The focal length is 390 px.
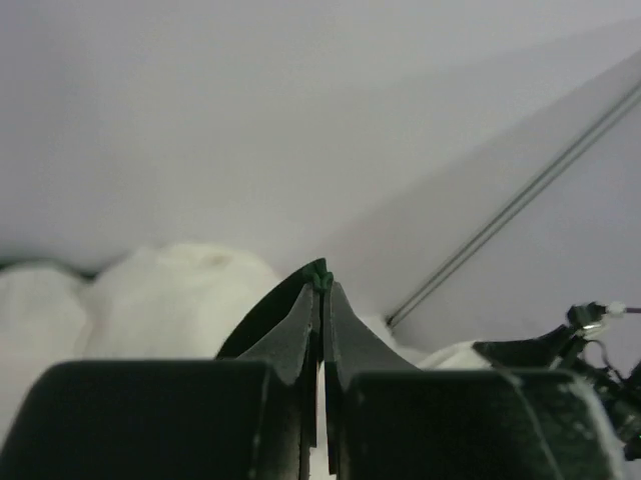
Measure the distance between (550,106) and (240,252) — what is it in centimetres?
57.9

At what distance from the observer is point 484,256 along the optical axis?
3.061 feet

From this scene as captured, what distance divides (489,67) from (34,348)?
738mm

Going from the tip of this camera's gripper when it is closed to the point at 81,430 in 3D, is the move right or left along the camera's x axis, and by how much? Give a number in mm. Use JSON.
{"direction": "left", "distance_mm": 18}

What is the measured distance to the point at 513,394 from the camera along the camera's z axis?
0.105 ft

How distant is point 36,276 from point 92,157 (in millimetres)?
185

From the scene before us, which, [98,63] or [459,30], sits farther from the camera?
[459,30]

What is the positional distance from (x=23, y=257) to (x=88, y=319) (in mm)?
154

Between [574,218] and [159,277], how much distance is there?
31.45 inches

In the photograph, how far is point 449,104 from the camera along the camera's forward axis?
1.817 feet

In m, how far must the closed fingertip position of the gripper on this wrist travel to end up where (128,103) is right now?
0.313

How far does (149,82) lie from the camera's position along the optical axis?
35.3 cm

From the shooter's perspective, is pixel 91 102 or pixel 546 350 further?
pixel 546 350

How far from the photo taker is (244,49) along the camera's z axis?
369 millimetres

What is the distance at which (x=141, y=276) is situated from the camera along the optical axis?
21.29 inches

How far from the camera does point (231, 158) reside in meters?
0.460

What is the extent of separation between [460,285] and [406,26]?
2.255ft

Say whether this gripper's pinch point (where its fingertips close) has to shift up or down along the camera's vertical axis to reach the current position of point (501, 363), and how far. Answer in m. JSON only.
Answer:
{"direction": "down", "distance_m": 0.144}

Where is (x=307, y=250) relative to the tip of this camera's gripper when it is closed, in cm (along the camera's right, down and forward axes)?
(-3.0, -0.3, 52.9)

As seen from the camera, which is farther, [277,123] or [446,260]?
[446,260]

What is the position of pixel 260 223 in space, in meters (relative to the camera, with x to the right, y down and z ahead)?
(-0.095, -0.026, 0.570)

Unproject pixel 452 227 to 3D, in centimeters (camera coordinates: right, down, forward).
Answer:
(27.6, -3.1, 85.9)

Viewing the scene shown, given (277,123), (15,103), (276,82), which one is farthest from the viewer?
(277,123)

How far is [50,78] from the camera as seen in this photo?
0.316 m

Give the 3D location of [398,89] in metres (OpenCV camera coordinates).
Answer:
(0.090, -0.191, 0.491)

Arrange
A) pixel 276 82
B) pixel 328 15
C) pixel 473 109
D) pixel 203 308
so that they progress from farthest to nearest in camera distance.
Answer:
1. pixel 203 308
2. pixel 473 109
3. pixel 276 82
4. pixel 328 15

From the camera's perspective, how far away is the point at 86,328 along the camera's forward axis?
1.858ft
